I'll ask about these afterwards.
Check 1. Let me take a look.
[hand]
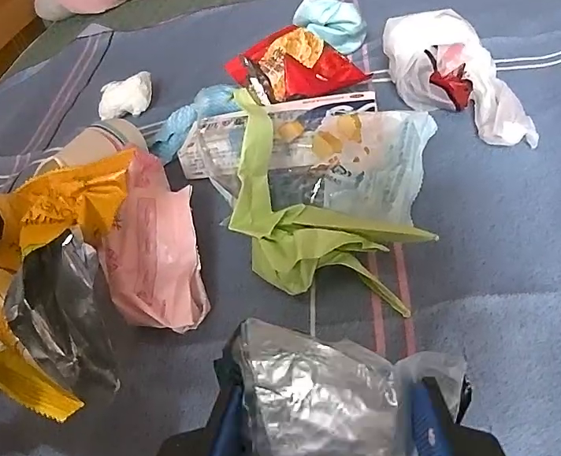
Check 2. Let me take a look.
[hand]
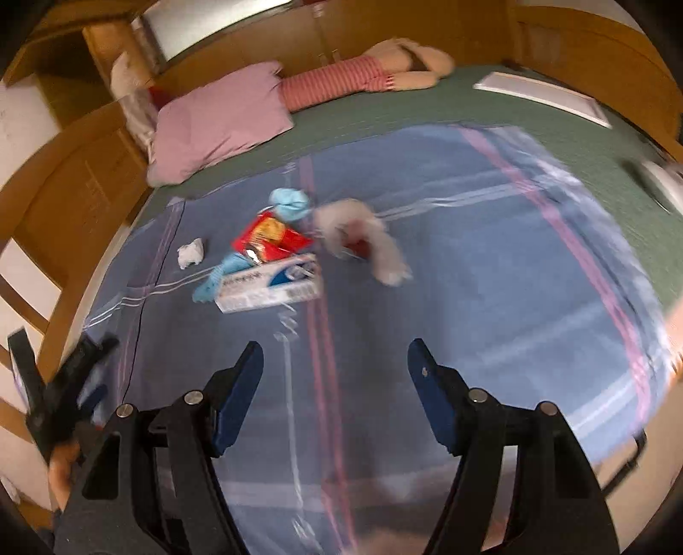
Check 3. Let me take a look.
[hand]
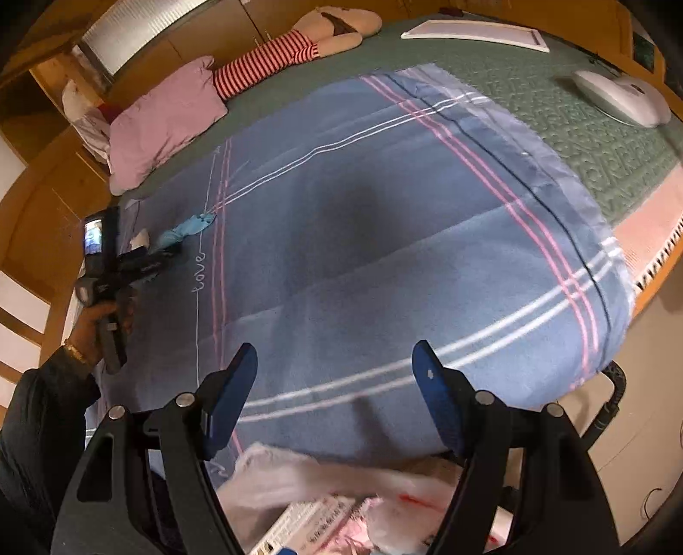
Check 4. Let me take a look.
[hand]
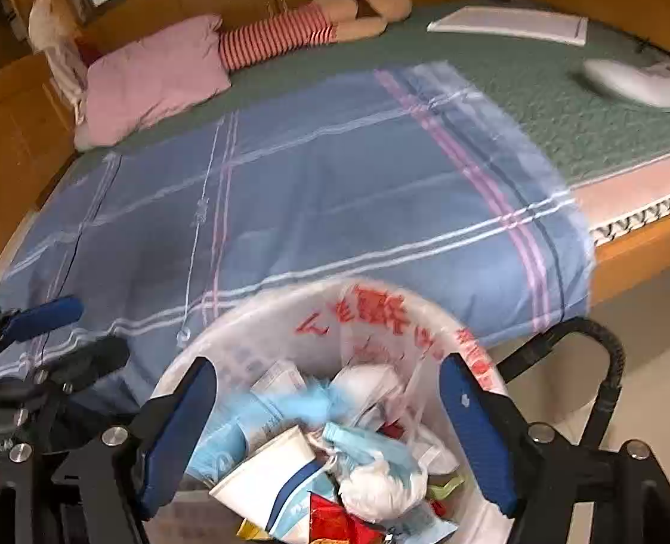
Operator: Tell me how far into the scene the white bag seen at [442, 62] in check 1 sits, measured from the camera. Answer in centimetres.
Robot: 28.6
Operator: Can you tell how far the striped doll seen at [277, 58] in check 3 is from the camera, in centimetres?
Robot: 70.8
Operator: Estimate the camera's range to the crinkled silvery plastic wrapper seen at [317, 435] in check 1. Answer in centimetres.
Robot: 10.4
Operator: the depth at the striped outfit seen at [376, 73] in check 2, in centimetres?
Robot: 73.1
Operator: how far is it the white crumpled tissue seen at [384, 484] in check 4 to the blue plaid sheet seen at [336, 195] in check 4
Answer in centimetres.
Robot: 34.2
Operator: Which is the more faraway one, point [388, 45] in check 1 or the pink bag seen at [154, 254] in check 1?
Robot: point [388, 45] in check 1
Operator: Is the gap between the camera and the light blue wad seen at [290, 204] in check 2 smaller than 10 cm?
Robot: no
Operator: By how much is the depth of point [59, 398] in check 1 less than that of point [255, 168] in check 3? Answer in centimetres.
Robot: 23.4
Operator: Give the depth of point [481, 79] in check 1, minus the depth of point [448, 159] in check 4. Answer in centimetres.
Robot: -16.4
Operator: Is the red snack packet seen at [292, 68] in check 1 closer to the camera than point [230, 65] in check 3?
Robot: yes
